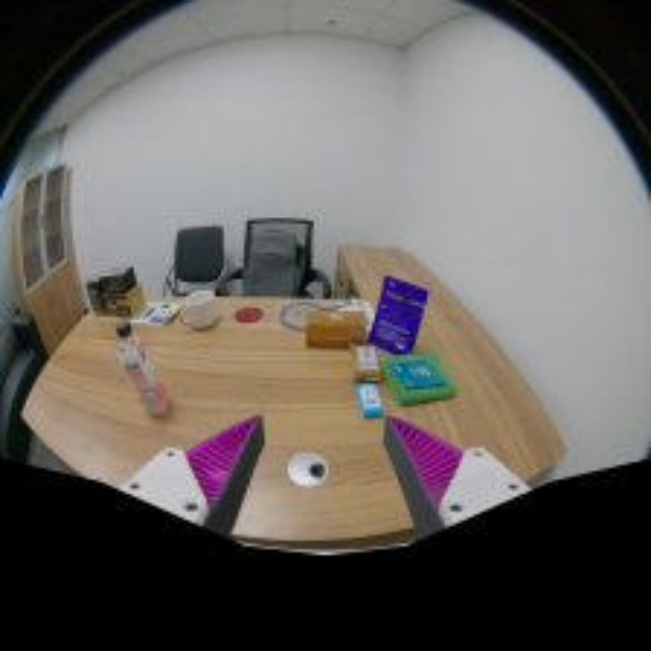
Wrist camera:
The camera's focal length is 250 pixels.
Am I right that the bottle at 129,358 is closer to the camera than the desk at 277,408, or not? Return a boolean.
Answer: true
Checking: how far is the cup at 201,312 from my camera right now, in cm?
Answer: 65.0 centimeters
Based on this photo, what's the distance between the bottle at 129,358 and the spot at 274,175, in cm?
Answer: 167.5 centimeters
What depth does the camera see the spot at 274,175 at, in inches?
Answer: 61.8 inches
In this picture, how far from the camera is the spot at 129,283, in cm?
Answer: 65.9 centimeters
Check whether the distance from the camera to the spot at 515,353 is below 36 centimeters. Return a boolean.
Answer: false
